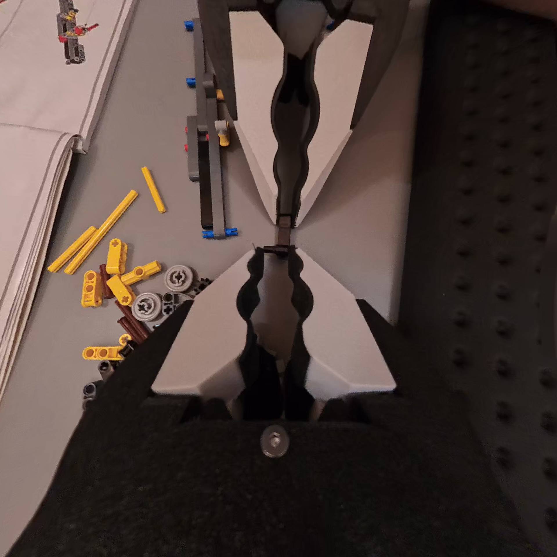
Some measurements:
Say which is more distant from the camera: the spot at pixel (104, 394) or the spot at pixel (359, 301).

spot at pixel (359, 301)

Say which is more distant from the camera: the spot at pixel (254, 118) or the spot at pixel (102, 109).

spot at pixel (102, 109)

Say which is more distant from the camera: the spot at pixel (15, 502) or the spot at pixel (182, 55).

spot at pixel (182, 55)

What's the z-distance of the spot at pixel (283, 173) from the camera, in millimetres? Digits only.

177

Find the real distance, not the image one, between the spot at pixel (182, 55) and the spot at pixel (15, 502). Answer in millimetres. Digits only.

330

